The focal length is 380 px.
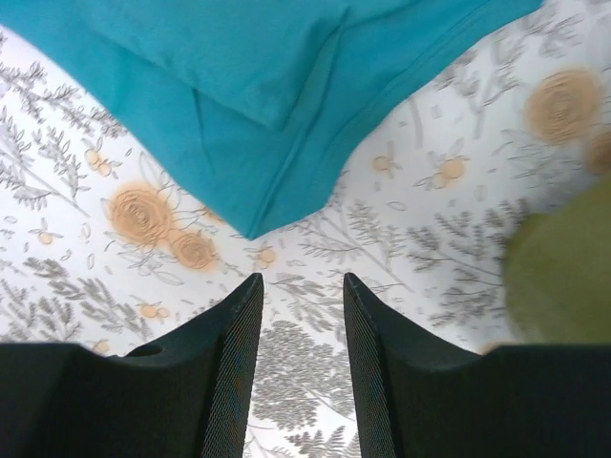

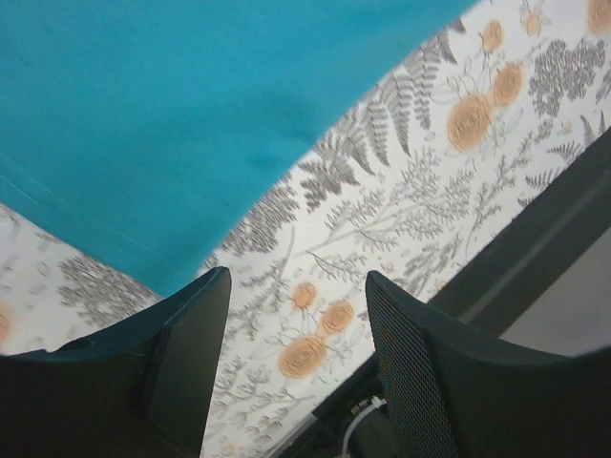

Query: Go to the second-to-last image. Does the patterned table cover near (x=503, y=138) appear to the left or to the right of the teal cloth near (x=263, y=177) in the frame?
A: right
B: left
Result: A
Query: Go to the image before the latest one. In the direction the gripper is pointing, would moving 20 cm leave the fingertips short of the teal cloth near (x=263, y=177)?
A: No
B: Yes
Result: A
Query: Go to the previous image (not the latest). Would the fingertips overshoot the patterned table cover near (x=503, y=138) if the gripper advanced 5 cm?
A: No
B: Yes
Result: A
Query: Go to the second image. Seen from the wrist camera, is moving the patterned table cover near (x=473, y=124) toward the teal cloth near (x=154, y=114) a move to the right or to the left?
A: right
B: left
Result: B
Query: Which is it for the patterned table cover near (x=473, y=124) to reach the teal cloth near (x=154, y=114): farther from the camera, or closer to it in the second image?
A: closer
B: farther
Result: A
